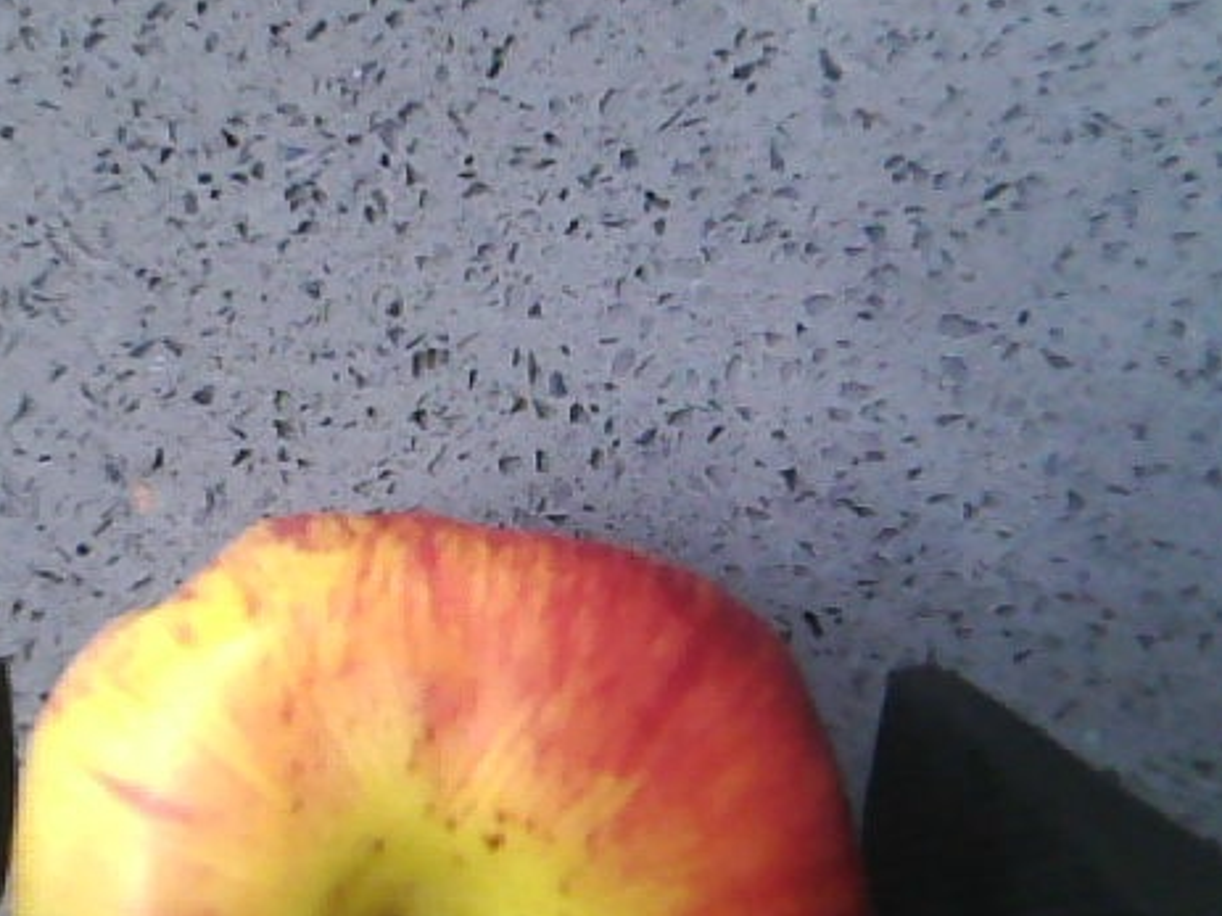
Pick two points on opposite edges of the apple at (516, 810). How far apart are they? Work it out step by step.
Real size ≈ 5.9 cm
Edges: (22, 810), (845, 810)
Size in pixels = 845 − 22 = 823 px
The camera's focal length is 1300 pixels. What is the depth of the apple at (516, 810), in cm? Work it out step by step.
Distance from the camera = focal length × real size ÷ size in pixels = 1300 × 5.9 ÷ 823 = 9.3 cm
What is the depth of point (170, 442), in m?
0.156
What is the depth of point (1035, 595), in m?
0.155
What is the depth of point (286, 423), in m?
0.156
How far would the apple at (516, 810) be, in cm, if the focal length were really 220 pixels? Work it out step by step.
Distance from the camera = focal length × real size ÷ size in pixels = 220 × 5.9 ÷ 823 = 1.6 cm
